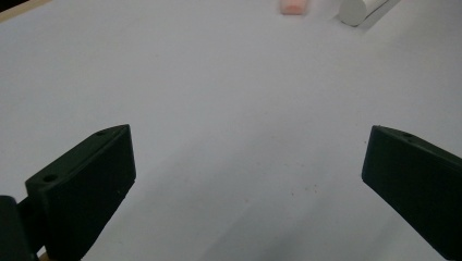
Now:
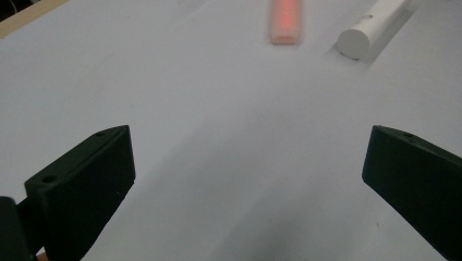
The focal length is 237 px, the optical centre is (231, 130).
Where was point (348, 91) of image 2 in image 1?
[346, 49]
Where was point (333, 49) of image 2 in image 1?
[335, 18]
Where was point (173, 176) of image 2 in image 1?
[189, 106]
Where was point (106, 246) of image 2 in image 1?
hidden
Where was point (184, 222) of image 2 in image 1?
[196, 139]
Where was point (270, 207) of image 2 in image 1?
[272, 130]
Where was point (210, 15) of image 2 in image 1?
out of view
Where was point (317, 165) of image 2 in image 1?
[315, 101]
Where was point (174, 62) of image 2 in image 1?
[194, 24]
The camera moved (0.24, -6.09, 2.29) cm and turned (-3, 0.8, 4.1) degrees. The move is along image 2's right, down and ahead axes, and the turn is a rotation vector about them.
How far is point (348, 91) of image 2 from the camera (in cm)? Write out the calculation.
Same point in image 1: (346, 49)
Lens distortion: small
With the camera's turn undone = (346, 49) rotated by (3, -0.8, -4.1) degrees = (338, 27)
Disparity in y = 27 - 91 = -64 px
Pixels from centre = 27 - 130 = -103 px
Depth = (focal length × move down - pixels from centre × move ahead) / disparity = (237 × (-6.09) - (-103) × 2.29) / (-64) = (-1443.33 - (-235.87)) / (-64) = -1207.46 / (-64) = 18.9 cm
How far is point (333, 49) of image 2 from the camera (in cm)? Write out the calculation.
Same point in image 1: (335, 18)
Lens distortion: small
With the camera's turn undone = (335, 18) rotated by (3, -0.8, -4.1) degrees = (325, -4)
Disparity in y = -4 - 49 = -53 px
Pixels from centre = -4 - 130 = -134 px
Depth = (focal length × move down - pixels from centre × move ahead) / disparity = (237 × (-6.09) - (-134) × 2.29) / (-53) = (-1443.33 - (-306.86)) / (-53) = -1136.47 / (-53) = 21.4 cm
